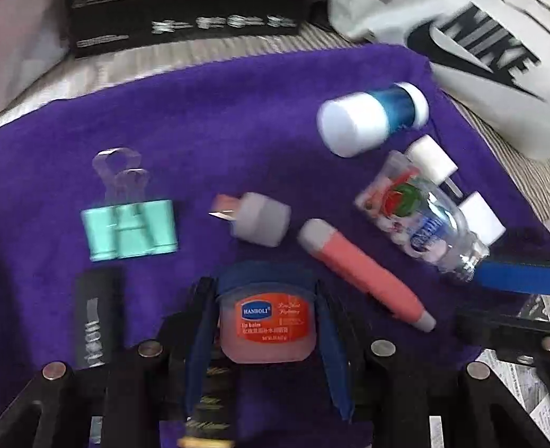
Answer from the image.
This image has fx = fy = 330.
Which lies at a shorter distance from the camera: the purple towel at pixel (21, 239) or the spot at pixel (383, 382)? the spot at pixel (383, 382)
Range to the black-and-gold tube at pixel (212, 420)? 4.6 inches
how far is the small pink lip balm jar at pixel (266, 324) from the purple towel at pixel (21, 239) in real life 5.5 inches
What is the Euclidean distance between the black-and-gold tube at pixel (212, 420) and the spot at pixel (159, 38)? 10.6 inches
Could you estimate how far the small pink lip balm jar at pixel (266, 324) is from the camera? 4.1 inches
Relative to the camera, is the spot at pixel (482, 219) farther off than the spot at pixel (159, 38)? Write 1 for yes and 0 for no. 0
